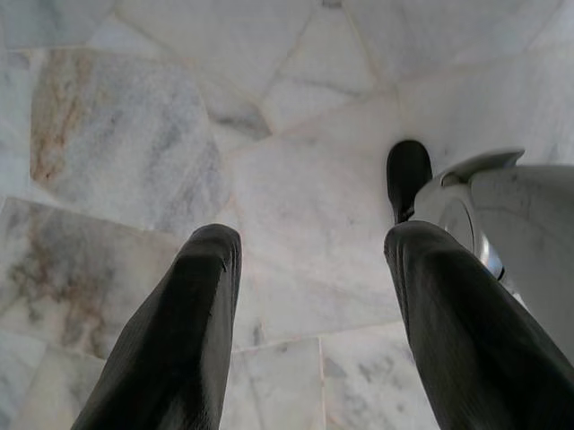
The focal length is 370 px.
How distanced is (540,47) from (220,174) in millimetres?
544

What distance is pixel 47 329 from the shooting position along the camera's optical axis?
0.780 meters

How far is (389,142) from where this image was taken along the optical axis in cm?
59.9

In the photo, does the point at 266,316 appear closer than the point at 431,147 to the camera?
No

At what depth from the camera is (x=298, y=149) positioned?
626mm

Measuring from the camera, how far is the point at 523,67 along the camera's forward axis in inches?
21.67

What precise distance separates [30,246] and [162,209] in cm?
31.7

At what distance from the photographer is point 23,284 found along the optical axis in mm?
766

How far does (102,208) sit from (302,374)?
503mm

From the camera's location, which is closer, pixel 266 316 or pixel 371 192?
pixel 371 192

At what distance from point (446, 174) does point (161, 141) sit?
0.510m

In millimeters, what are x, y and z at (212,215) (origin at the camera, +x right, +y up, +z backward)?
(-147, -4, -672)

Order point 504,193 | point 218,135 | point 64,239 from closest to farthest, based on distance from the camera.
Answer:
1. point 504,193
2. point 218,135
3. point 64,239

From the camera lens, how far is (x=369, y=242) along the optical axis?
635 mm

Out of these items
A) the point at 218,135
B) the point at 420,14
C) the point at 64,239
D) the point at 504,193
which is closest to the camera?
the point at 504,193

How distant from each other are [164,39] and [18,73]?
31.3 centimetres

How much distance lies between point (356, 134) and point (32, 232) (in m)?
0.677

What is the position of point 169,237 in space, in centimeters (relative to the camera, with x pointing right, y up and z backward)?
(-23.4, -4.7, -69.2)

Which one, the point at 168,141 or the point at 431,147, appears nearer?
the point at 431,147

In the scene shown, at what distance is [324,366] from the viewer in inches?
26.91

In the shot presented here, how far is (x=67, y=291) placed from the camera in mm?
750

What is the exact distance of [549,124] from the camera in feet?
1.831

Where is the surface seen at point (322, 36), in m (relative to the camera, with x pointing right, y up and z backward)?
(0.050, 0.286, -0.585)
